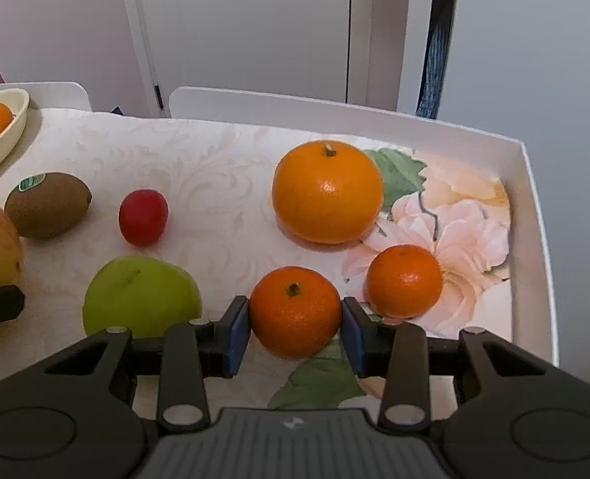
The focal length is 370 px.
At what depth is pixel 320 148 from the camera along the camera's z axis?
0.632 ft

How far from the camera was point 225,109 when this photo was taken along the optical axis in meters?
0.274

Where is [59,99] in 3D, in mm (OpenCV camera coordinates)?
(-248, -143, 322)

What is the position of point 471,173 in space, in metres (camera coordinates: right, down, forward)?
(0.118, -0.042, 0.230)

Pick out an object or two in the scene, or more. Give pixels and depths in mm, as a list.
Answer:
- small mandarin (295, 310): 126 mm

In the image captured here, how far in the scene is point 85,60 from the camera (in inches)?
40.14

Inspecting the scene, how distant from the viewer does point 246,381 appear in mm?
158

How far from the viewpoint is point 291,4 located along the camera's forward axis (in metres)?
0.963

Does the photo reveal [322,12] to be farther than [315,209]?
Yes

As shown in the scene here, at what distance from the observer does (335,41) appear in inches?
39.92

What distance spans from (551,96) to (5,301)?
0.398 metres

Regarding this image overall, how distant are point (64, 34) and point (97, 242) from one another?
1.100m

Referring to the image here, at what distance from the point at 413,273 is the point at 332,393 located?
0.063m

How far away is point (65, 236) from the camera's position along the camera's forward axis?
0.714 ft

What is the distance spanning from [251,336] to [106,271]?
0.072 metres

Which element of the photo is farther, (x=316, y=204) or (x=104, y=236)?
(x=104, y=236)

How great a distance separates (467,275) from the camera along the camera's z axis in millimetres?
191

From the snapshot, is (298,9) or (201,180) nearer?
(201,180)
